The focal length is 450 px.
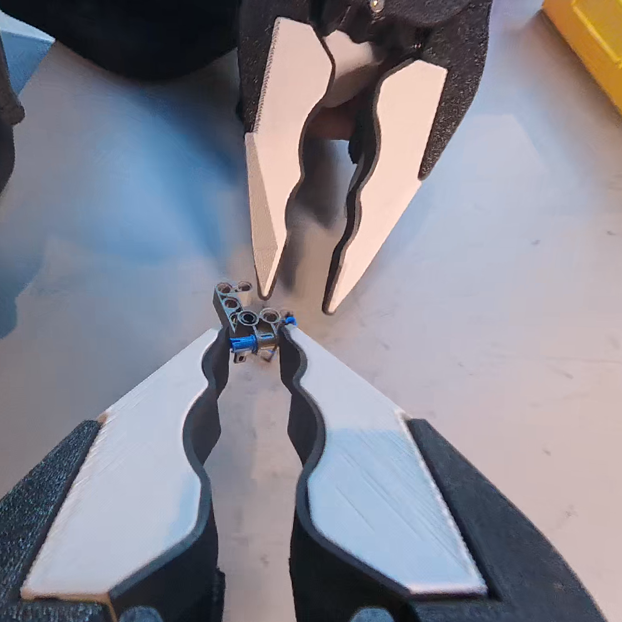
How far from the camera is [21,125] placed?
25.9 centimetres

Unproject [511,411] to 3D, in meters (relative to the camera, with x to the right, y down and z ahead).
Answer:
(0.091, 0.048, 0.214)

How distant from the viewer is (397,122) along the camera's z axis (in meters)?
0.194

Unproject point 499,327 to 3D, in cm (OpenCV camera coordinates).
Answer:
(9.4, 1.1, 24.2)

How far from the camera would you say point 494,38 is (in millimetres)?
407

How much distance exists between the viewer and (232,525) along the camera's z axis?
0.161 meters

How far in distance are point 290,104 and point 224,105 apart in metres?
0.136

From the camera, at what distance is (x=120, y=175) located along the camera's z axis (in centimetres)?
25.2

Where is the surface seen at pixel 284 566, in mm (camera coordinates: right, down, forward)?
(-10, 96, 156)

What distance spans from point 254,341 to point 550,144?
28.5 cm

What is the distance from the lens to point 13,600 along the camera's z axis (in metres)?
0.052

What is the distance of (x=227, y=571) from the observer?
0.151 metres

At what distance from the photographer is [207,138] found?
0.926 feet

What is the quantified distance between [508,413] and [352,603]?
17.0cm

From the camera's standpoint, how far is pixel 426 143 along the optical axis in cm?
19.7

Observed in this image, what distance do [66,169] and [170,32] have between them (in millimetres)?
120
